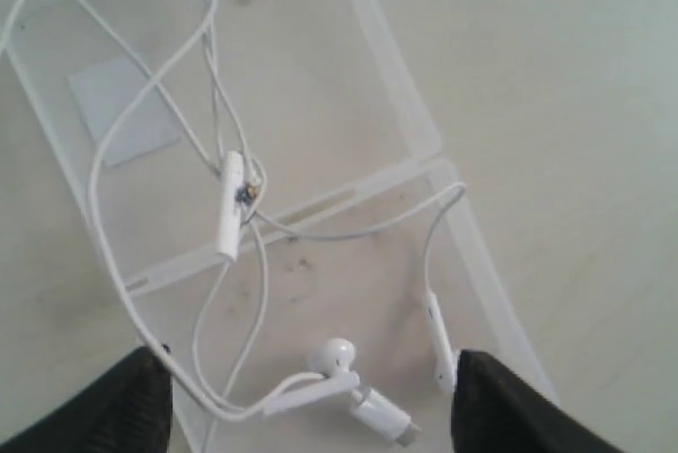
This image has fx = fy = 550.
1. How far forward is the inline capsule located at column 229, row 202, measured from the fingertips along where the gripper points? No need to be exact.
Still 5 centimetres.
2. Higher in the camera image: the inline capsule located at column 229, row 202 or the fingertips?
The inline capsule located at column 229, row 202 is higher in the camera image.
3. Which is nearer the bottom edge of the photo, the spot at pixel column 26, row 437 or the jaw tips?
The spot at pixel column 26, row 437 is nearer the bottom of the photo than the jaw tips.
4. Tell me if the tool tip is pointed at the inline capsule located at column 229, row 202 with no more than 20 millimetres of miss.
no
